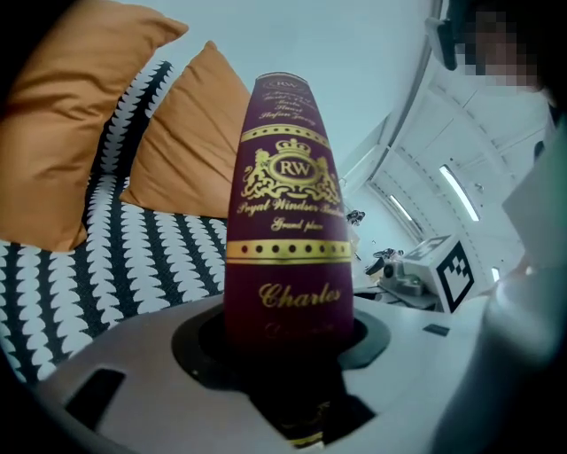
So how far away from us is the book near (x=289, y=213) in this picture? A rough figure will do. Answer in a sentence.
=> I'd estimate 0.07 m.
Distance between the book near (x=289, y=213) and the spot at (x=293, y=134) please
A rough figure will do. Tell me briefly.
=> roughly 0.06 m
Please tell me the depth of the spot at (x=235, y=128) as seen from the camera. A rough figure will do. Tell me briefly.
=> Looks like 0.26 m.
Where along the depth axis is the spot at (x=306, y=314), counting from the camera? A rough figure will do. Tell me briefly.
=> Approximately 0.07 m.
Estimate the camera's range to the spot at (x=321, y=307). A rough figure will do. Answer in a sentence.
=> The depth is 0.07 m.
